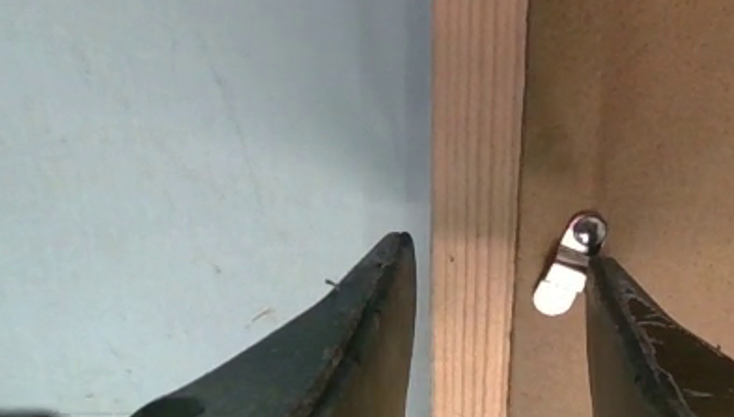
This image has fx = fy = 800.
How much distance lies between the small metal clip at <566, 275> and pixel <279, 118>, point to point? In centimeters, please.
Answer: Close to 6.3 centimeters.
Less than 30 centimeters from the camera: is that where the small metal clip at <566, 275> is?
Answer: yes
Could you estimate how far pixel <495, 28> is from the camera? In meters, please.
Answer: Somewhere near 0.127 meters.
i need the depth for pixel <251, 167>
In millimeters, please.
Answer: 164 millimeters.
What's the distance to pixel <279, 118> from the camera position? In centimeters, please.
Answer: It's 15.8 centimeters away.
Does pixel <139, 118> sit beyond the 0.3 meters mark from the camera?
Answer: no
